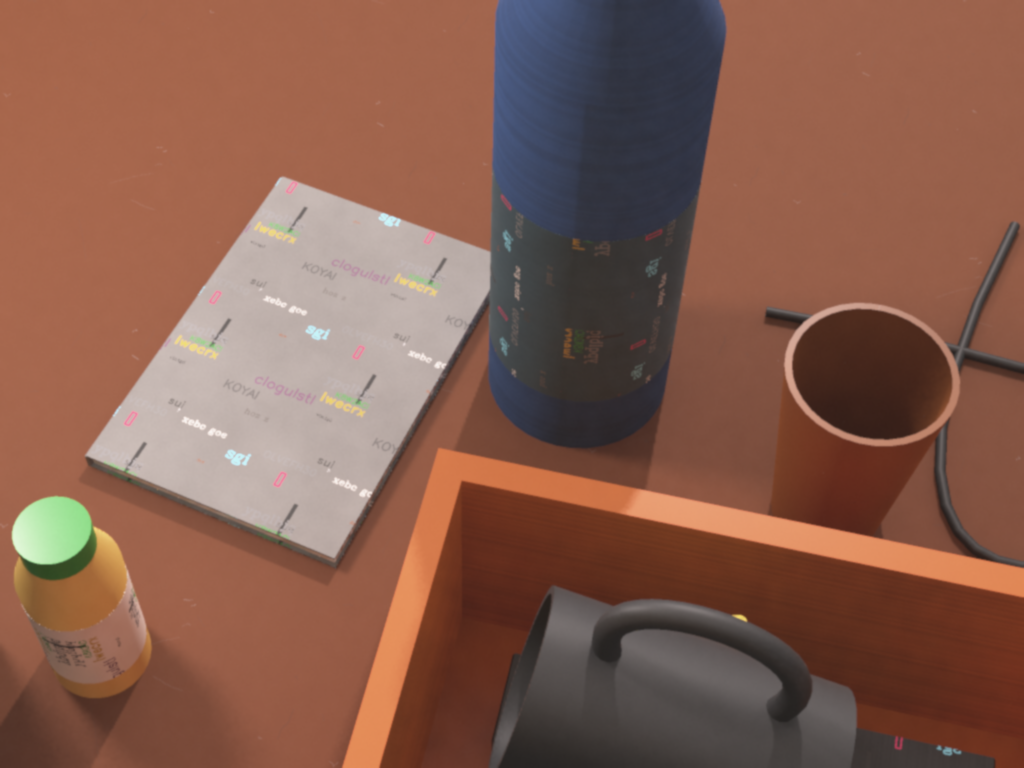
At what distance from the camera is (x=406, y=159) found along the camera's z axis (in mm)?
908

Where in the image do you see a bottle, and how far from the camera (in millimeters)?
(79,599), 662 millimeters

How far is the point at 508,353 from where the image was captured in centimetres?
77.1

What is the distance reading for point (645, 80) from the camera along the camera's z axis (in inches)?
24.06

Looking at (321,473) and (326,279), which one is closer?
(321,473)

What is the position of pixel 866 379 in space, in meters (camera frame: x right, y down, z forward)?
(0.158, -0.002, 0.750)

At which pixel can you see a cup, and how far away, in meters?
(863, 396), 0.759 meters

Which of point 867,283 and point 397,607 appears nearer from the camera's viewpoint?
point 397,607

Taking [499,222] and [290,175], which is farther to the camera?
[290,175]

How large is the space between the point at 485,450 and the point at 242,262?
0.534ft

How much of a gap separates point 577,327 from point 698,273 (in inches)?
6.32

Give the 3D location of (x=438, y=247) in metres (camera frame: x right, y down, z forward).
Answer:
(-0.038, -0.070, 0.861)

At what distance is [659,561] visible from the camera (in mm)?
670

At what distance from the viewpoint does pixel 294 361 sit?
819 mm

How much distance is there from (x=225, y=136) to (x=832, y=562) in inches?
17.30

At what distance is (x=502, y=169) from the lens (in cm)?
68.0

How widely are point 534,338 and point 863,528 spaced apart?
0.170 meters

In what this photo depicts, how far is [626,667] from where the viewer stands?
0.565 metres

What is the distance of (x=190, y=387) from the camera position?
80.9 centimetres
